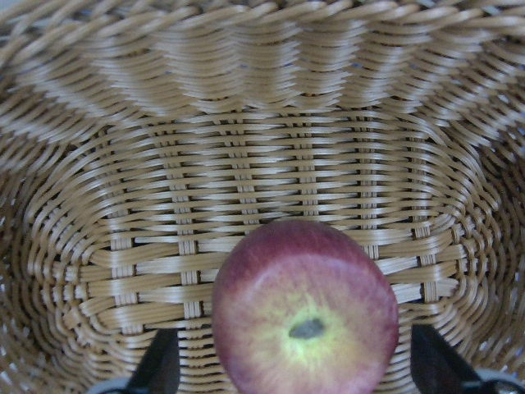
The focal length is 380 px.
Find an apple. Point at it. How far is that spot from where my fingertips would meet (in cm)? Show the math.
Where the fingertips would meet: pixel (292, 334), depth ≈ 16.0 cm
Apple: pixel (305, 323), depth ≈ 12.9 cm
Ahead = object depth - fingertip depth = 12.9 - 16.0 = -3.1 cm
Right of the fingertips ≈ 0.2 cm
Down from the fingertips ≈ -1.5 cm
Distance = √(ahead² + right² + down²) = √((-3.1)² + 0.2² + (-1.5)²) = 3.4 cm
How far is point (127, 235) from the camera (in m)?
0.186
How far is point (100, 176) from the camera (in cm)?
18.3
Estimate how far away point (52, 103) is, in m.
0.151
